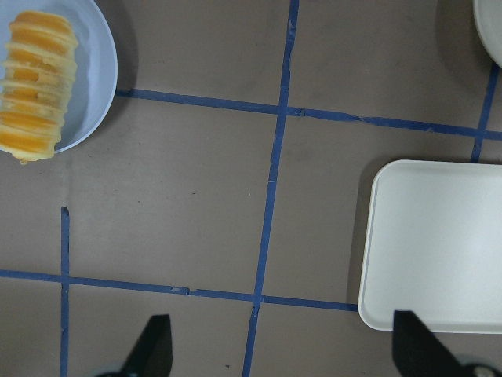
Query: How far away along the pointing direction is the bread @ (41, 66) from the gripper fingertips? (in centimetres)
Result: The bread @ (41, 66) is 22.3 centimetres ahead.
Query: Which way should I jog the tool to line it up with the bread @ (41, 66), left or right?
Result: Left, as far as I can tell.
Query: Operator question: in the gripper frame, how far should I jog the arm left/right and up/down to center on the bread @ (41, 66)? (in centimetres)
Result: You'd move 22.5 centimetres to the left and 15.7 centimetres up.
